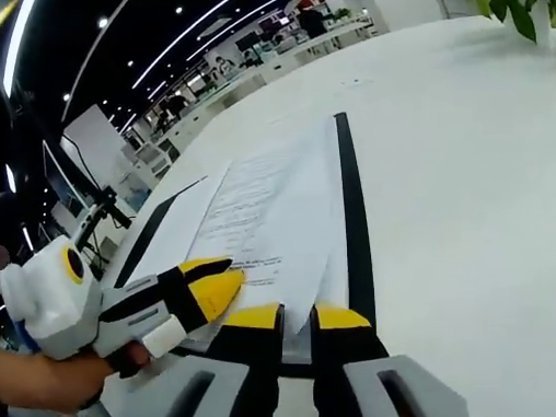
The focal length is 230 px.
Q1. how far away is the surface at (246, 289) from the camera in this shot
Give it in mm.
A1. Roughly 167 mm

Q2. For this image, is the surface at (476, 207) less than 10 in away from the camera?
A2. Yes

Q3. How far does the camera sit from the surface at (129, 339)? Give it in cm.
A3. Roughly 10.6 cm

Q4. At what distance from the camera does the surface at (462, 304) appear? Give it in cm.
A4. Roughly 8.5 cm

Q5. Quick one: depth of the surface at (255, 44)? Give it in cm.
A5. Roughly 461.3 cm

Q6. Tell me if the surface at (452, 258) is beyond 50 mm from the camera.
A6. Yes

